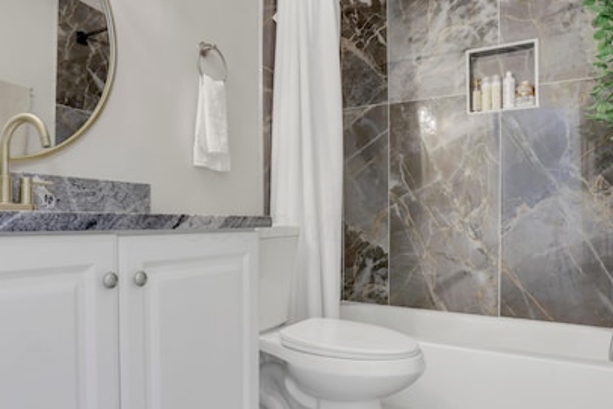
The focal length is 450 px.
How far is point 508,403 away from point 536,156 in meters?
1.31

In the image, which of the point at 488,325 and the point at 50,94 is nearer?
the point at 50,94

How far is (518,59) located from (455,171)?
2.25 feet

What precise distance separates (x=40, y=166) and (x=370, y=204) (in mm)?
1987

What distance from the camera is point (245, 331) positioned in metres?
1.18

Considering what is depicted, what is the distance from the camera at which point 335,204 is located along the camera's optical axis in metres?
2.22

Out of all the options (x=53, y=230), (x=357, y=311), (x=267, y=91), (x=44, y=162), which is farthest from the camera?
(x=357, y=311)

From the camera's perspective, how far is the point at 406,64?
2.81 metres

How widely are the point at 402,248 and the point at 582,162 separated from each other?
1.01 meters

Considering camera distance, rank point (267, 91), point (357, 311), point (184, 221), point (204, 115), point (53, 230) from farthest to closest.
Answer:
point (357, 311) → point (267, 91) → point (204, 115) → point (184, 221) → point (53, 230)

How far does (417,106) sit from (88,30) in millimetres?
1907

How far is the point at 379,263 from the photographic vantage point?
9.24 feet

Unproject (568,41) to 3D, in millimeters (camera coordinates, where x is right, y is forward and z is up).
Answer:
(1335, 2448, 829)

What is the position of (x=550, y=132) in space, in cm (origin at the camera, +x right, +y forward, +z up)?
(126, 246, 37)

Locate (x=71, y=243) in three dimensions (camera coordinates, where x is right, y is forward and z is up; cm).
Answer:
(-42, 78, -7)

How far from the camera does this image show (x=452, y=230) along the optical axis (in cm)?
263

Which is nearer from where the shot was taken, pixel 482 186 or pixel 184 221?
pixel 184 221

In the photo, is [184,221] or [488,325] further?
[488,325]

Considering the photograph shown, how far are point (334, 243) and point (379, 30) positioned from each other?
1.47m

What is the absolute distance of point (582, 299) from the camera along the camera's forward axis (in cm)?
236

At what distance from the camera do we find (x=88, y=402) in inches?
31.0

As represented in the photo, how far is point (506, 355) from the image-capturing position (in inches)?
70.2

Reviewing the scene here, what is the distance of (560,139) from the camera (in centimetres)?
243
